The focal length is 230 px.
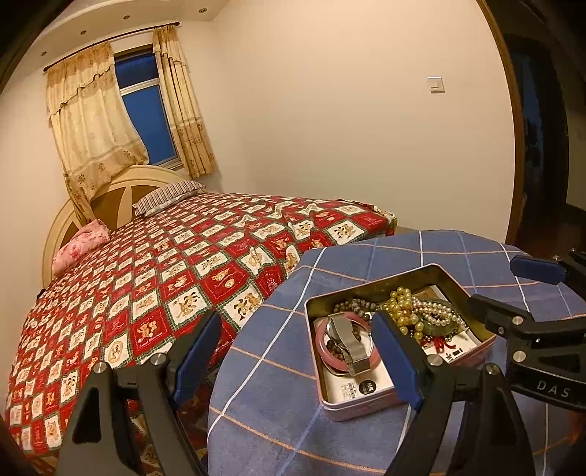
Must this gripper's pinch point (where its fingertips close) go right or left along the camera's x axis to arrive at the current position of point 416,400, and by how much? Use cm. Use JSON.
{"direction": "right", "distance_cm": 4.3}

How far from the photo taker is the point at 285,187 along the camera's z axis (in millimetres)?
2130

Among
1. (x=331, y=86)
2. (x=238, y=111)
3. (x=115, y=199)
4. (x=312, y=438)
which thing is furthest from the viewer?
(x=238, y=111)

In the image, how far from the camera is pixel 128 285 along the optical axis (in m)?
0.54

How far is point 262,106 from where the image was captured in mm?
1753

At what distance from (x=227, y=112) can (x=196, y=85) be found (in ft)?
1.61

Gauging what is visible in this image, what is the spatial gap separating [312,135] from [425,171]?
89.8 centimetres

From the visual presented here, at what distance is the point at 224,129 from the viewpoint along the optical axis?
2.06m

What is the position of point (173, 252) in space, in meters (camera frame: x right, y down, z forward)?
(-0.412, 0.002, 0.679)

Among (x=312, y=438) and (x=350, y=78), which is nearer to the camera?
(x=312, y=438)

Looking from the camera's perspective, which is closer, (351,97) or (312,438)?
(312,438)

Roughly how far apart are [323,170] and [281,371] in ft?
5.49

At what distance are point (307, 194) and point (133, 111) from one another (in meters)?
1.94

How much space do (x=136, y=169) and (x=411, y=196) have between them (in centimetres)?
223.3

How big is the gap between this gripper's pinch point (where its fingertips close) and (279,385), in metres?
0.15

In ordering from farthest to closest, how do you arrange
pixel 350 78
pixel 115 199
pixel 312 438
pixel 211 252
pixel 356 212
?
1. pixel 115 199
2. pixel 350 78
3. pixel 356 212
4. pixel 211 252
5. pixel 312 438

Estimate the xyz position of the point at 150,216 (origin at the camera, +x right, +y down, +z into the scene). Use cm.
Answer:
(-112.4, -27.4, 147.4)

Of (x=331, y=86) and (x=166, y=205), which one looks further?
(x=166, y=205)

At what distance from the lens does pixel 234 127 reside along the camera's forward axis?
2125mm

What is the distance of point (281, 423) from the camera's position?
178mm

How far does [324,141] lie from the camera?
1540 millimetres

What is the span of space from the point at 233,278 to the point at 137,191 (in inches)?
72.82

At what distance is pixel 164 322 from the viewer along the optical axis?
1.150ft

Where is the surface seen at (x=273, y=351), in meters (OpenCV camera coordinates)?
(-0.027, 0.126, 0.265)

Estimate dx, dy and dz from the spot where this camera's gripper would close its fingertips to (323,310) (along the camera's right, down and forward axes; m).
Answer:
(0.039, 0.044, 0.164)

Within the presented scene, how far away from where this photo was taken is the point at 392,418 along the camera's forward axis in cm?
16.0

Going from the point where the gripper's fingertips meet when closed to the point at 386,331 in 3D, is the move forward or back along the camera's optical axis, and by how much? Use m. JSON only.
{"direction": "back", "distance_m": 0.034}
